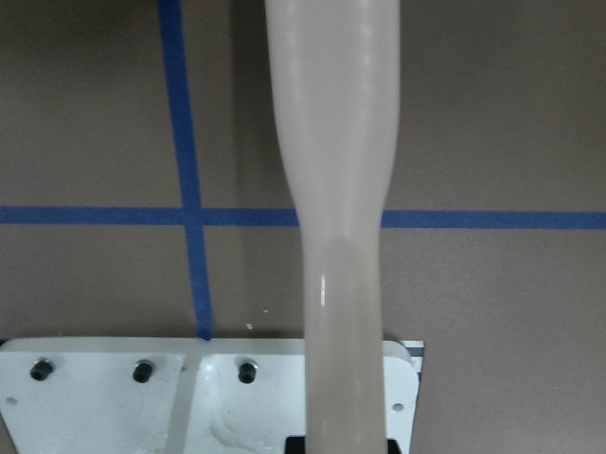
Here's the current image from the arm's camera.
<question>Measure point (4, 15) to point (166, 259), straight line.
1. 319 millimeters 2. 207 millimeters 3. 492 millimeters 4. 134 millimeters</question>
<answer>4. 134 millimeters</answer>
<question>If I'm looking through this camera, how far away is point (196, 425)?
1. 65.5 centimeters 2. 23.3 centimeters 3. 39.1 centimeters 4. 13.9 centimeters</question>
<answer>2. 23.3 centimeters</answer>
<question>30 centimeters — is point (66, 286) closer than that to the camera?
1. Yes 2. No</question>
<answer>1. Yes</answer>
